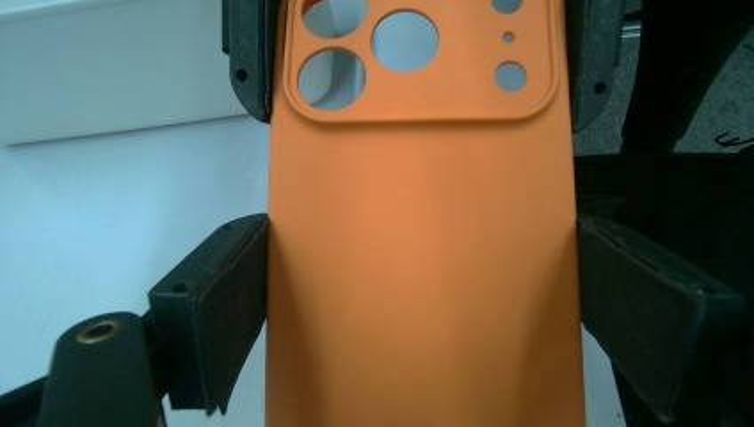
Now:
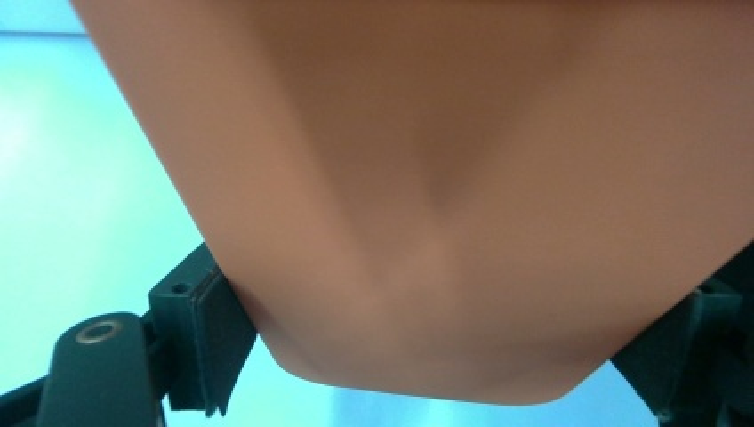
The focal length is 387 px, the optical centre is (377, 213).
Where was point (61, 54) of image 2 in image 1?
[90, 150]
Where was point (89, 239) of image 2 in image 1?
[117, 291]
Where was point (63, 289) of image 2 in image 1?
hidden
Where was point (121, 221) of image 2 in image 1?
[143, 273]
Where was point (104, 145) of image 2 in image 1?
[126, 214]
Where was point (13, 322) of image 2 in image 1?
hidden
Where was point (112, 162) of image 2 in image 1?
[134, 227]
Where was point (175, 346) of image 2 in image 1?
on the gripper
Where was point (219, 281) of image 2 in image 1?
on the gripper
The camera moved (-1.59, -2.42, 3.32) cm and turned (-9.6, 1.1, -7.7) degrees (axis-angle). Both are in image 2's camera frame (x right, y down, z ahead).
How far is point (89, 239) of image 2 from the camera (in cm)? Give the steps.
Same point in image 1: (117, 291)
Lens distortion: small
Without the rotation = (117, 291) rotated by (9.6, -1.1, 7.7) degrees = (105, 190)
Disparity in y = 190 − 239 = -49 px
Pixels from centre = 190 − 213 = -23 px
Depth = (focal length × move down − pixels from centre × move ahead) ÷ disparity = (387 × (-2.42) − (-23) × 3.32) ÷ (-49) = (-936.54 − (-76.36)) ÷ (-49) = -860.18 ÷ (-49) = 17.6 cm
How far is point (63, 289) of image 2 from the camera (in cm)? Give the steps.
Same point in image 1: hidden, so can't triangulate
Estimated depth ≈ 17.3 cm
